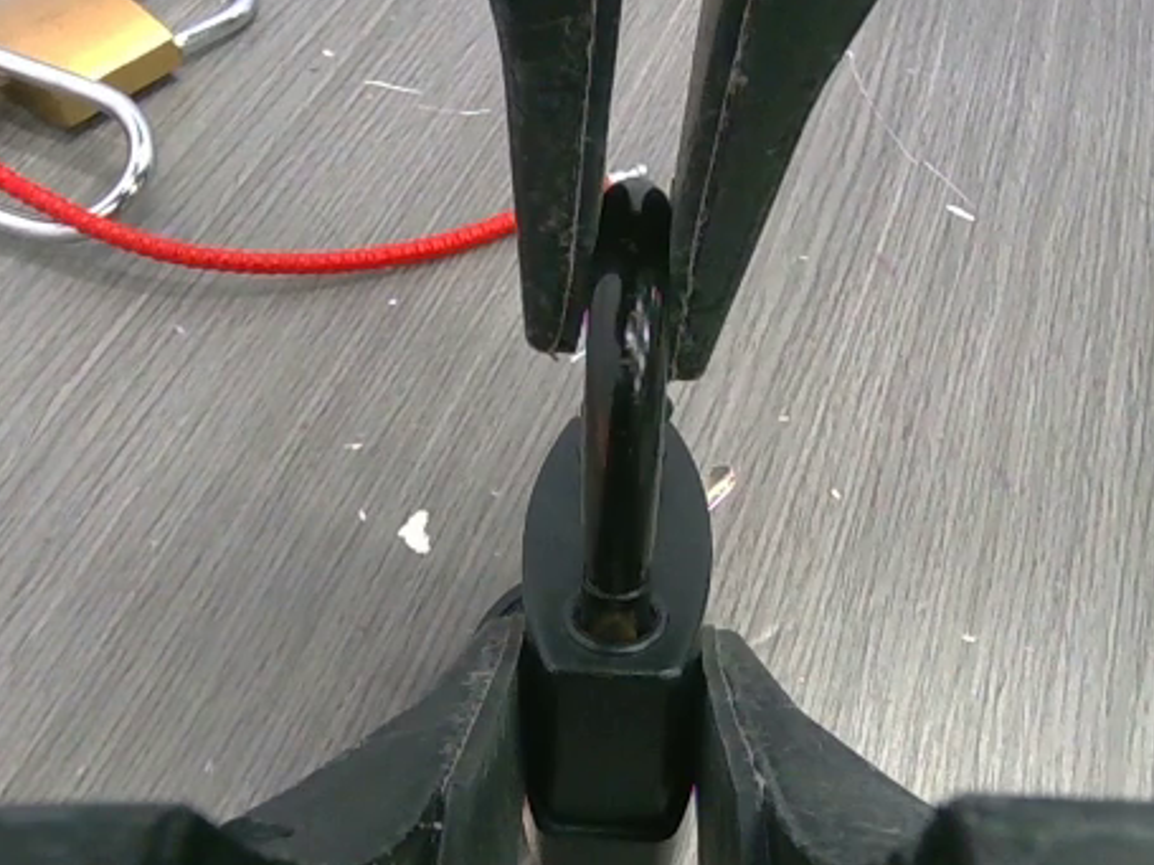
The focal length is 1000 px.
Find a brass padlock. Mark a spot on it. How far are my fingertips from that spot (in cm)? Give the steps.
Where the fingertips would meet: pixel (605, 644), depth ≈ 14.9 cm
Brass padlock: pixel (74, 21), depth ≈ 26.9 cm
Forward = object depth - fingertip depth = 26.9 - 14.9 = 12.0 cm
Right of the fingertips ≈ -14.7 cm
Down from the fingertips ≈ -15.6 cm
Total distance = √(forward² + right² + down²) = √(12.0² + (-14.7)² + (-15.6)²) = 24.6 cm
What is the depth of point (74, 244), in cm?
25.1
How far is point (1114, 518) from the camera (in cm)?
23.7
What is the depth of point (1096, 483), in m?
0.242
